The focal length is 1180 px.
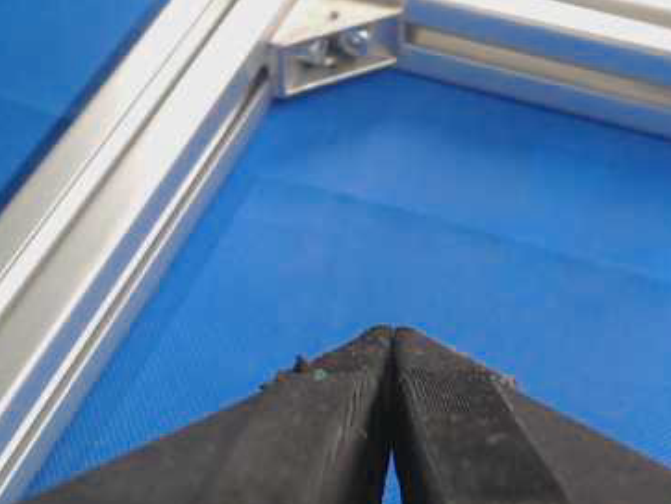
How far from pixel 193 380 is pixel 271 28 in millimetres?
100

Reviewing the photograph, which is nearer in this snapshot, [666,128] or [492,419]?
[492,419]

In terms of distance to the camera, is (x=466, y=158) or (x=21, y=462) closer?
(x=21, y=462)

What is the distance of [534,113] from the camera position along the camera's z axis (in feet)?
1.113

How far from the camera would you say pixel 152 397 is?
269 mm

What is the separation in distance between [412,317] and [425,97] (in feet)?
0.269

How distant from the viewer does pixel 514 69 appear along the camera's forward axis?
33.4 cm

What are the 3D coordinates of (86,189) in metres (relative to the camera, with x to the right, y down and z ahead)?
(-0.056, -0.014, 0.271)

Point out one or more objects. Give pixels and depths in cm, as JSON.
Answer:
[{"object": "blue cloth", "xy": [638, 249], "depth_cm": 30.4}]

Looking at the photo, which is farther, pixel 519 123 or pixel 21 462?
pixel 519 123

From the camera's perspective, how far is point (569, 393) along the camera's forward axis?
273 millimetres

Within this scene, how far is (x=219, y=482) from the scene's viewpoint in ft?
0.284

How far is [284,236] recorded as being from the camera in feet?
0.993

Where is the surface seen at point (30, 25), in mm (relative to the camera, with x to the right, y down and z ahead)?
(-92, -69, 364)

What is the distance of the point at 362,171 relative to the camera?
1.049 feet

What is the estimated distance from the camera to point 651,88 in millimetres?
327

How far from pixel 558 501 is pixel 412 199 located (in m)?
0.234

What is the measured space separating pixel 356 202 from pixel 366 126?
0.030m
